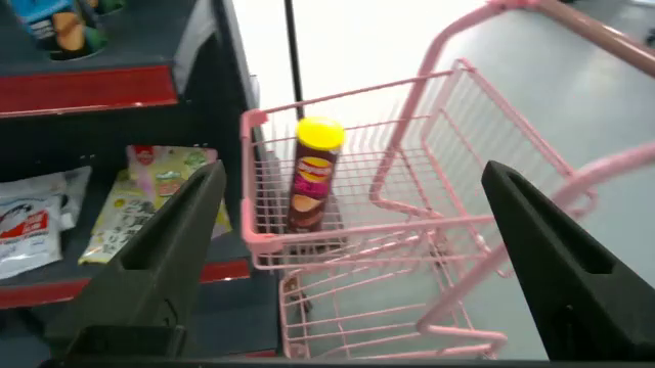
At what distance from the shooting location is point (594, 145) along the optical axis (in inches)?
70.04

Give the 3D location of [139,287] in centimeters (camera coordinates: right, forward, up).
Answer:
(-3.9, 7.1, -2.2)

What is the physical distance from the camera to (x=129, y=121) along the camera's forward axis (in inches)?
29.45

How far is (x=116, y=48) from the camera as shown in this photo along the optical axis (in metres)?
0.378

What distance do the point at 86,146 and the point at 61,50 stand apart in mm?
516

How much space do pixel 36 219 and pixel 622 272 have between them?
91.2 centimetres

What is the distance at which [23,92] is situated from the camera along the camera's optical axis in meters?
0.357

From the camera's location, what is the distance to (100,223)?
70.7 centimetres

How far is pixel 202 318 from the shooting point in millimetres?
978

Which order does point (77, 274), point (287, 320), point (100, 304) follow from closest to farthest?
point (100, 304) → point (77, 274) → point (287, 320)

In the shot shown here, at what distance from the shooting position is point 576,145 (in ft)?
5.844

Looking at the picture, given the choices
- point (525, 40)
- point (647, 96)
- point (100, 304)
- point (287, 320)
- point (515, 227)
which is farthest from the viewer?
point (525, 40)

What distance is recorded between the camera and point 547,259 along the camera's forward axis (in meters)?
0.083

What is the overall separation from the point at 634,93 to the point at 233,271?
8.603ft

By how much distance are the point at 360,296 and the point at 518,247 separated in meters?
1.121

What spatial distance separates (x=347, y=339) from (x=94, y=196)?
808 millimetres

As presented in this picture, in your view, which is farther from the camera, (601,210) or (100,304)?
(601,210)

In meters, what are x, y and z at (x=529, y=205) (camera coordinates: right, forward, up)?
(0.059, 0.095, -0.006)

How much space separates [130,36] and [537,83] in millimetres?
2417

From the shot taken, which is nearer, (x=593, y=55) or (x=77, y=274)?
(x=77, y=274)

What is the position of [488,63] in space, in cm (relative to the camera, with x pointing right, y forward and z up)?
(113.6, 230.3, 84.7)

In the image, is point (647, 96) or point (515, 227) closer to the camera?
point (515, 227)

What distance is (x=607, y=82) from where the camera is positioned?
214.0 cm
